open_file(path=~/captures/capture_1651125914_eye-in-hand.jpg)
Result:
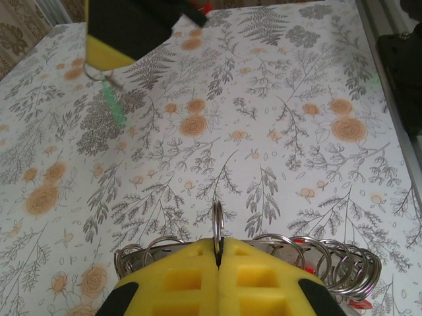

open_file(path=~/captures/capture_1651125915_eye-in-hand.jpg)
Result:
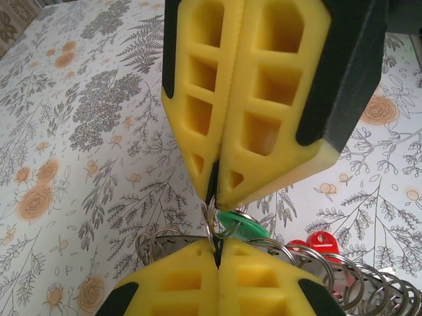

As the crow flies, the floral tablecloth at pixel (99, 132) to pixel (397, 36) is 40.0 cm.
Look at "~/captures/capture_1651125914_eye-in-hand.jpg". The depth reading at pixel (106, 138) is 37.8 cm.
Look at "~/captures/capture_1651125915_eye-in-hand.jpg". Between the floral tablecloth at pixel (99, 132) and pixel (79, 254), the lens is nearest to pixel (79, 254).
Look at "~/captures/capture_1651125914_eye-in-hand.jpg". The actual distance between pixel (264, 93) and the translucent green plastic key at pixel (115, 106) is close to 23.8 cm.
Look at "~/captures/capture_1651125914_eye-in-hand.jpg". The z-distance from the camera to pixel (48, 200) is 32.8 cm.
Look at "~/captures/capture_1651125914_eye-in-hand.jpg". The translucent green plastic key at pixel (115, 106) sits 41.9 cm from the camera.
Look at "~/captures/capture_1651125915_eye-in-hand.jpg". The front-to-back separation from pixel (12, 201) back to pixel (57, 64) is 14.5 cm.
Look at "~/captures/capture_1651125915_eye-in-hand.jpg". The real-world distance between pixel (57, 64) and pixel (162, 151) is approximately 31.7 cm.
